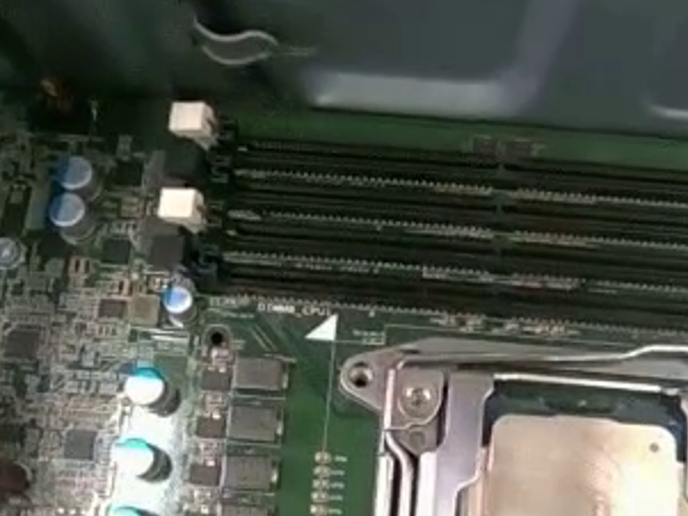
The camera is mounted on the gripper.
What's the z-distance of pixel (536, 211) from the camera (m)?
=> 0.203
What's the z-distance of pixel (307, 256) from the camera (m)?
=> 0.203
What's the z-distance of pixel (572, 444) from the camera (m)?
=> 0.182
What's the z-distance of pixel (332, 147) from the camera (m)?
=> 0.209
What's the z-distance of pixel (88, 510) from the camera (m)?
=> 0.187
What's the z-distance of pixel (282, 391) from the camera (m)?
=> 0.192
